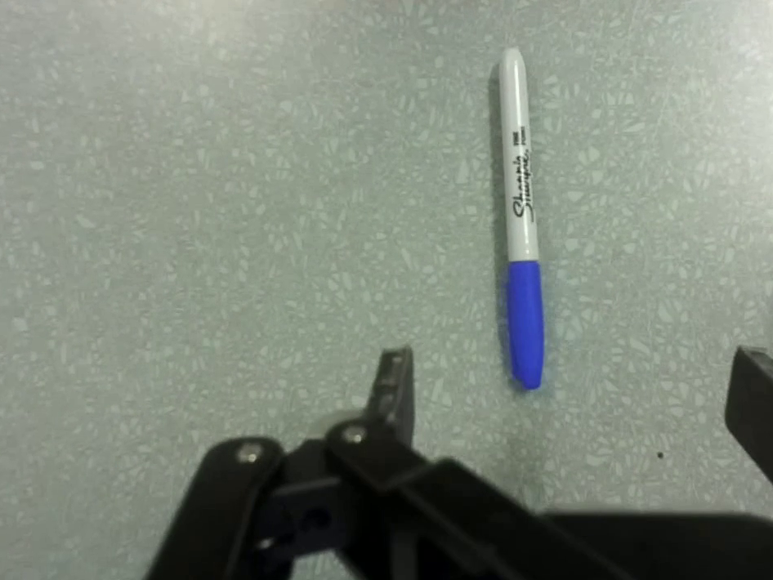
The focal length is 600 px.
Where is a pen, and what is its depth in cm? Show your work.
Pixel: (521, 229)
Edge pixels: (514, 48), (527, 390)
Span in pixels = √((527 - 514)² + (390 - 48)²) = 342 px
True span ≈ 14.2 cm
Distance = focal length × true span / span in pixels = 600 × 14.2 / 342 = 24.9 cm
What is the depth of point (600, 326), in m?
0.252
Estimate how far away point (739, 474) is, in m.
0.247
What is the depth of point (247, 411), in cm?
27.3
